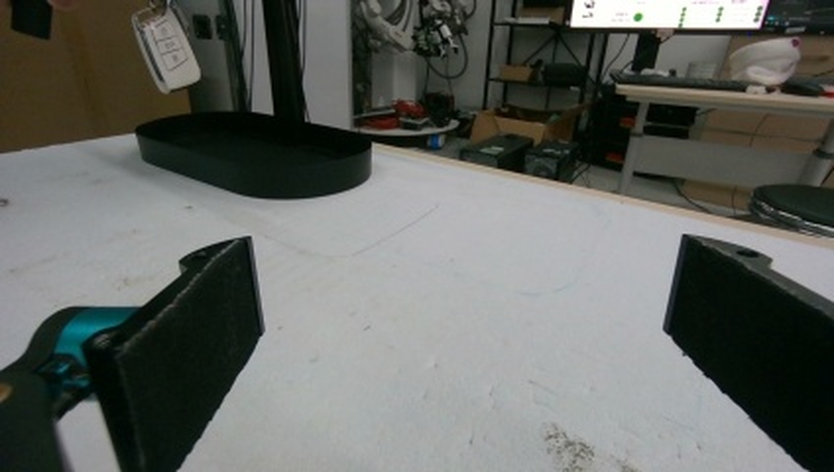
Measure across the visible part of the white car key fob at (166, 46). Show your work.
Physical size ~ 3.5 cm
Edges: (143, 57), (185, 39)
Size in pixels = sqrt((185 - 143)**2 + (57 - 39)**2) = 46 px
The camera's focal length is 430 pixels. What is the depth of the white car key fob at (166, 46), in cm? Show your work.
Distance from the camera = focal length * physical size / size in pixels = 430 * 3.5 / 46 = 32.7 cm
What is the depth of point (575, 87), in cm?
280.1
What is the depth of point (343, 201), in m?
0.38
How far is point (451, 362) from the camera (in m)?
0.20
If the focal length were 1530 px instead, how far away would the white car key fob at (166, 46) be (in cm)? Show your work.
Distance from the camera = focal length * physical size / size in pixels = 1530 * 3.5 / 46 = 116.4 cm
